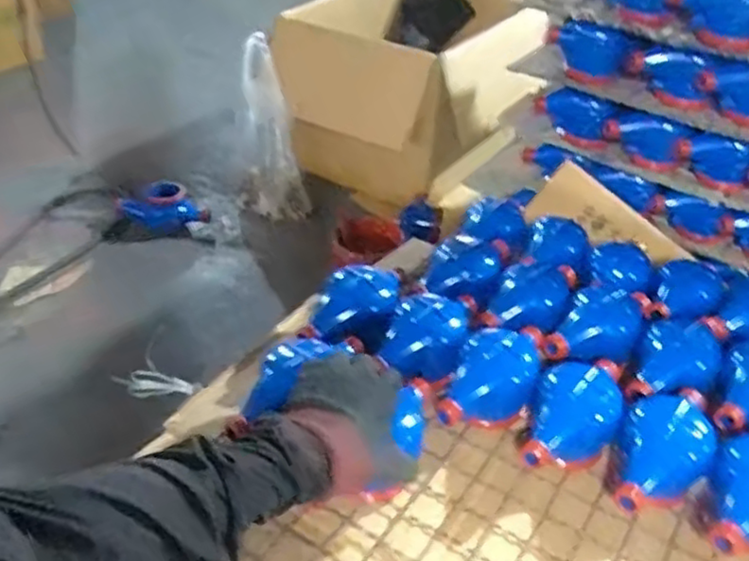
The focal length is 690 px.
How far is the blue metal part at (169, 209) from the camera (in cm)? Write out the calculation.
Opposite edges: (117, 201), (210, 217)
True size: about 19.8 cm
Size in the image = sqrt((210 - 117)^2 + (217 - 201)^2) = 94 px
Distance = focal length * true size / size in the image = 690 * 19.8 / 94 = 145.3 cm
